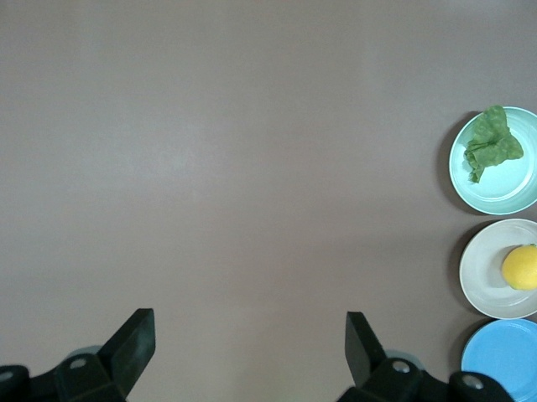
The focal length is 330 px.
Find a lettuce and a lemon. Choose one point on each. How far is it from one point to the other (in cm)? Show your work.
Lettuce: at (493, 141), depth ≈ 57.8 cm
Lemon: at (521, 267), depth ≈ 57.6 cm
Offset in the image plane ≈ 23.0 cm
Depth offset = 57.8 - 57.6 = 0.2 cm
Distance = √(offset in the image plane² + depth offset²) = √(23.0² + 0.2²) = 23.0 cm
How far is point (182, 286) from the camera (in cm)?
64.0
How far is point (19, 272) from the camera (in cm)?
63.8
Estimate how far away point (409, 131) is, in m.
0.610
